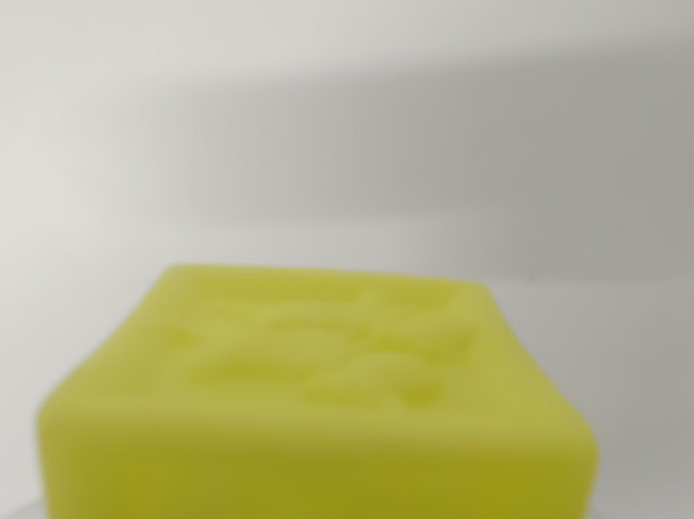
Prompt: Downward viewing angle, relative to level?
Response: 74°.

